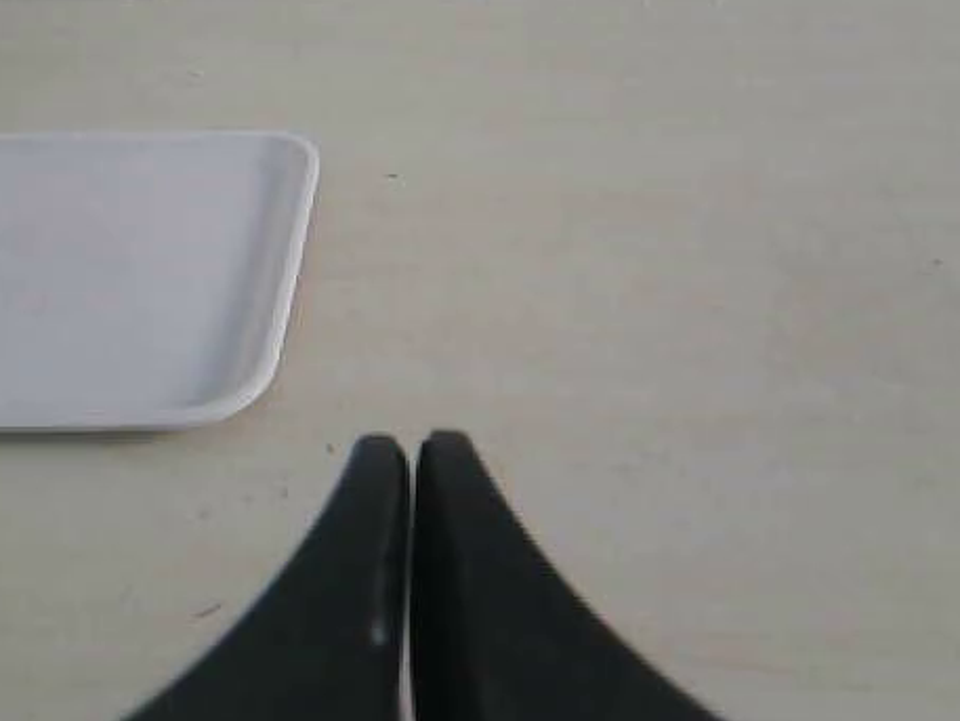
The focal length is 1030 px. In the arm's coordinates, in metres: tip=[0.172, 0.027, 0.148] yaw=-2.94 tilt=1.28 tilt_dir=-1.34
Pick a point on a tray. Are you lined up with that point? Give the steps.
Tray: at (26, 276)
Where the gripper would land if lowered straight down: below the image
Error right in the image ≈ -0.175 m
Error up in the image ≈ 0.261 m
Image right, in the arm's axes = (cos(yaw), sin(yaw)) = (cos(-2.94), sin(-2.94)) = (-0.980, -0.200)
Image up, in the arm's axes = (-sin(yaw), cos(yaw)) = (0.200, -0.980)
Move = error right × image right + error up × image up = -0.175 × (-0.980, -0.200) + 0.261 × (0.200, -0.980) = (0.224, -0.221) m
Target = tip + move = (0.172, 0.027) + (0.224, -0.221) = (0.396, -0.194) m
Distance to move = √(0.224² + (-0.221)²) = 0.315 m
Lined up (within 0.02 m)? 0.315 ≥ 0.02, so no
